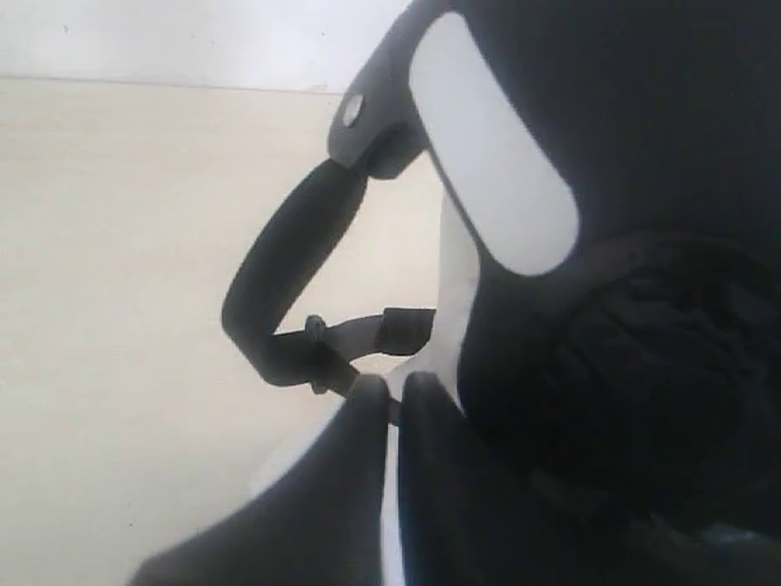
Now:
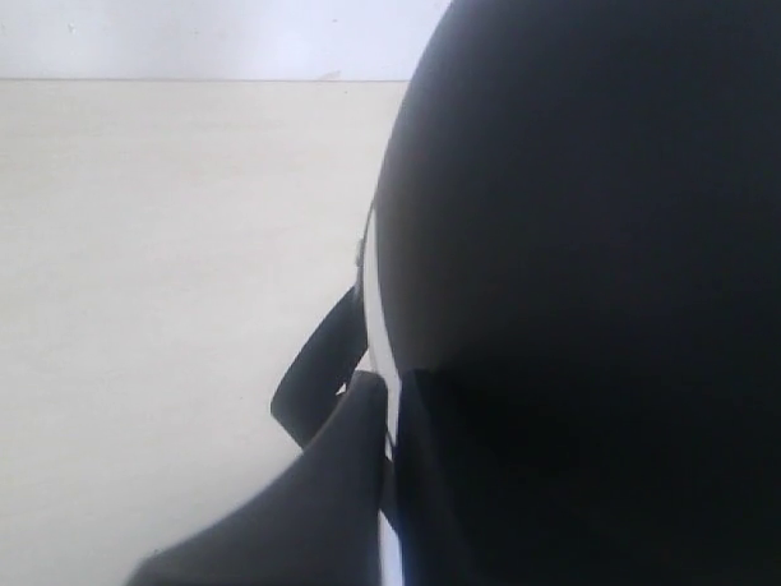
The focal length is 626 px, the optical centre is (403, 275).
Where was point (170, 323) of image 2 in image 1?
[155, 308]
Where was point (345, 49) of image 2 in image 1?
[333, 59]
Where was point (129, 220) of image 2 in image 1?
[117, 210]
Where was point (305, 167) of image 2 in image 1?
[292, 169]
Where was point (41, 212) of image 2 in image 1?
[31, 199]
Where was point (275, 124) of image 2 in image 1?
[263, 128]
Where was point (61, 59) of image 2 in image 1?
[57, 57]
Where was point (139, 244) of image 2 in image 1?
[127, 233]
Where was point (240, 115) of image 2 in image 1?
[230, 118]
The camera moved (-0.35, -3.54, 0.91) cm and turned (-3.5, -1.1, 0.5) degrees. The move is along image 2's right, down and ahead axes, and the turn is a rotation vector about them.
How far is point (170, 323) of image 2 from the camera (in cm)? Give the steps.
Match in image 1: (155, 308)
Lens distortion: small
Without the rotation = (155, 308) rotated by (3.5, 1.1, -0.5) degrees = (169, 272)
Shift in y = 272 - 323 = -51 px
Pixels from centre = 272 - 275 = -3 px
Depth = (focal length * move down - pixels from centre * move ahead) / shift = (626 * (-3.54) - (-3) * 0.91) / (-51) = (-2216.04 - (-2.73)) / (-51) = -2213.31 / (-51) = 43.4 cm
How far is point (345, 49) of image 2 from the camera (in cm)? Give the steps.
Match in image 1: (333, 59)
Lens distortion: small
Without the rotation = (333, 59) rotated by (3.5, 1.1, -0.5) degrees = (342, 16)
Shift in y = 16 - 49 = -33 px
Pixels from centre = 16 - 275 = -259 px
Depth = (focal length * move down - pixels from centre * move ahead) / shift = (626 * (-3.54) - (-259) * 0.91) / (-33) = (-2216.04 - (-235.69)) / (-33) = -1980.35 / (-33) = 60.0 cm
